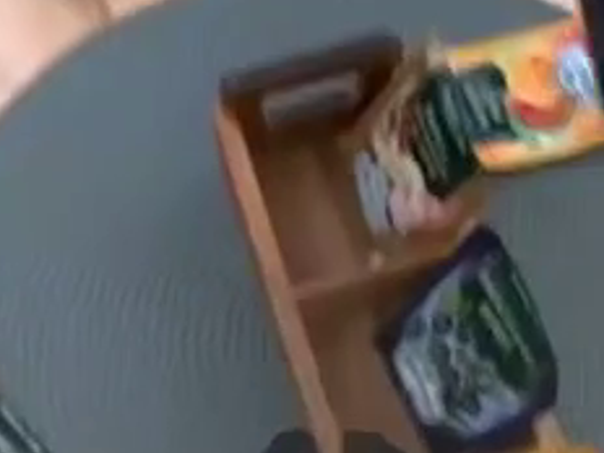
<question>how far the point at (540, 74) from the point at (167, 248)
(a) 4.8 inches
(b) 7.1 inches</question>
<answer>b</answer>
<question>Less than 7 inches between the lens and the point at (123, 19)?
(a) No
(b) Yes</question>
<answer>a</answer>
<question>Find the depth of the point at (454, 183).
(a) 44.8 inches
(b) 86.9 inches
(c) 11.9 inches
(d) 23.1 inches</question>
<answer>c</answer>
